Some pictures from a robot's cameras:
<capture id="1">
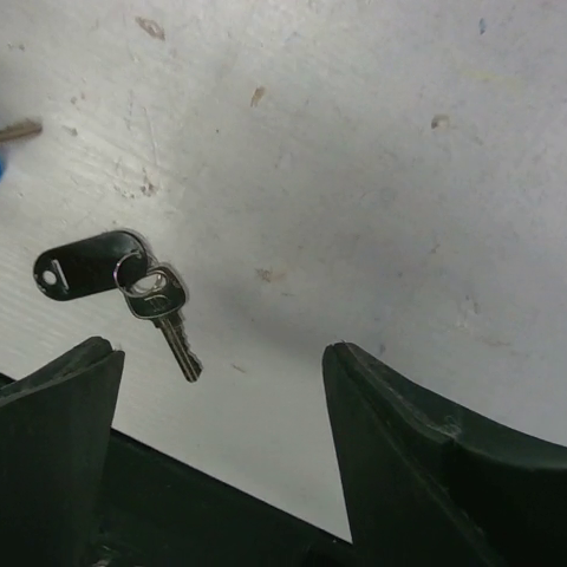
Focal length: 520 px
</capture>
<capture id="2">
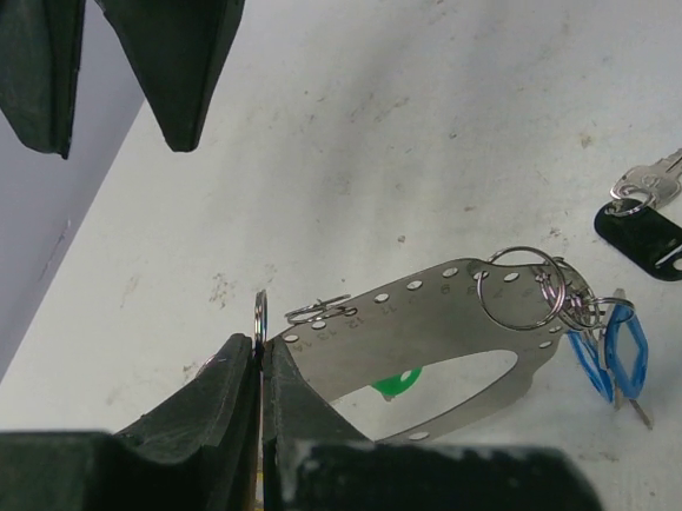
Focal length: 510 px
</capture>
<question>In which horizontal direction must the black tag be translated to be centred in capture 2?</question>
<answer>left</answer>
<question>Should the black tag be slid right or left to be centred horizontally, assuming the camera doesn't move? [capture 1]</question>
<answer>right</answer>
